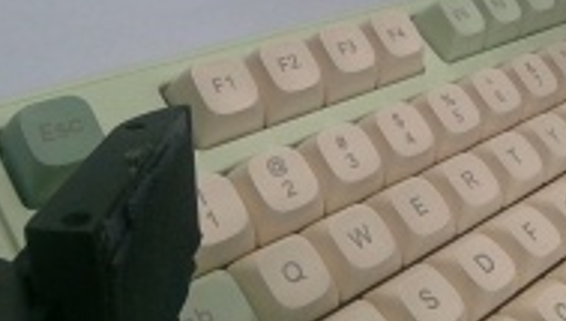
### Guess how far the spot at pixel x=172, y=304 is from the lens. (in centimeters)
9.0

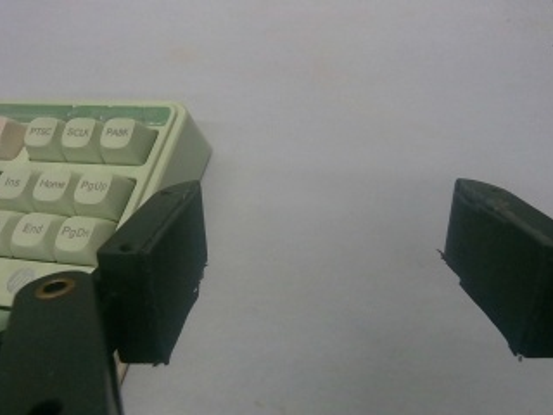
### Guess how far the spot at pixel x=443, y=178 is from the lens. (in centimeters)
16.8

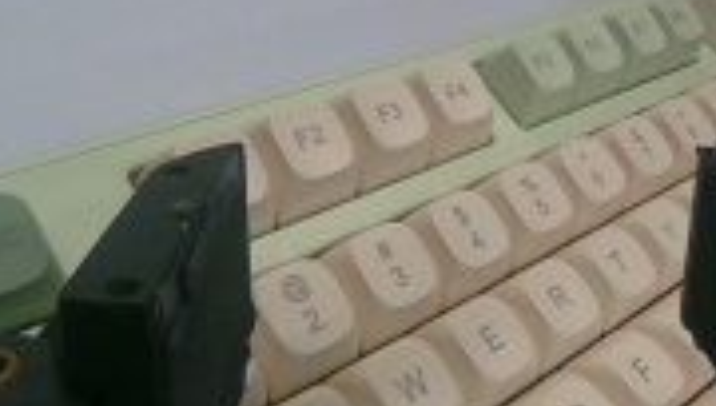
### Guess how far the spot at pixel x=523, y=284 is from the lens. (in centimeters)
15.6

